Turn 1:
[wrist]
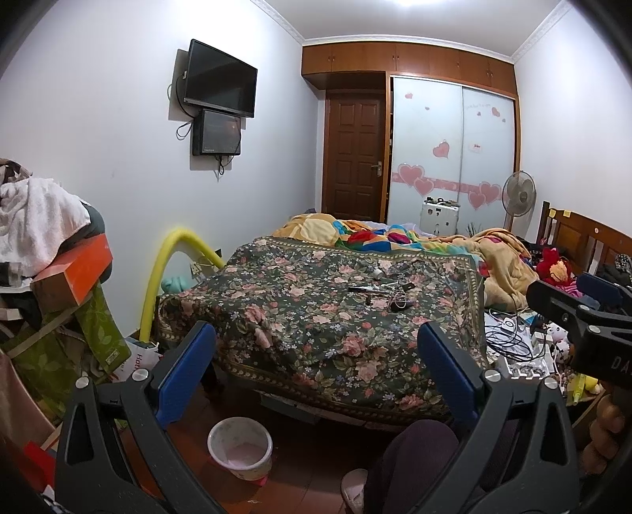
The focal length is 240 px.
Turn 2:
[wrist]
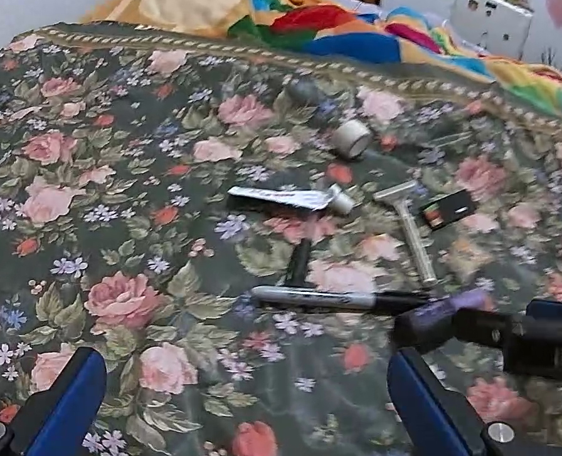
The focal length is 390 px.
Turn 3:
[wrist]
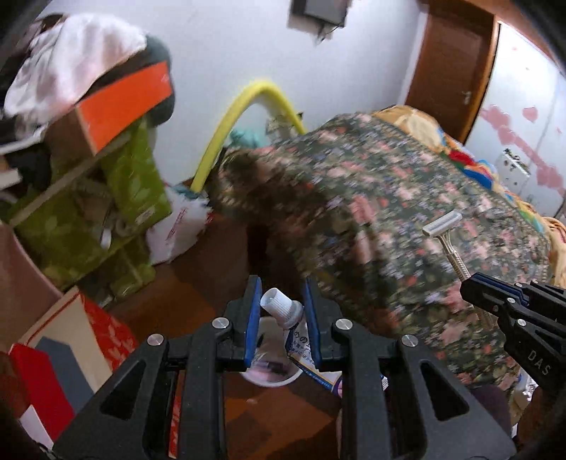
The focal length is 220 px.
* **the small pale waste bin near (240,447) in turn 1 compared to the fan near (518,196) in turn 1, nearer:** The small pale waste bin
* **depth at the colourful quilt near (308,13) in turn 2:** 61.2 cm
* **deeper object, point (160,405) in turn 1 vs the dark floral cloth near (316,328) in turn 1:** The dark floral cloth near (316,328) in turn 1
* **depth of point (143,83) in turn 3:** 28.4 cm
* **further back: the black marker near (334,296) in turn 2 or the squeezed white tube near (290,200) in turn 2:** The squeezed white tube
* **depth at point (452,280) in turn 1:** 80.9 cm
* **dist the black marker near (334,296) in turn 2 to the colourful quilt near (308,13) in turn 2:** 55.5 cm
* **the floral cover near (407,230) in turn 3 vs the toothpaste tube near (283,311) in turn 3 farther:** The floral cover
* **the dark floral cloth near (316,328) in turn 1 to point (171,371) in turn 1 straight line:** 54.9 cm
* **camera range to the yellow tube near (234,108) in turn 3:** 93.8 cm
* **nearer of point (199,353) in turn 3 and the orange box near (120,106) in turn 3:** Point (199,353) in turn 3
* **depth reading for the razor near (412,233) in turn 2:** 31.6 cm
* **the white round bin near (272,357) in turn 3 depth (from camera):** 57.9 cm
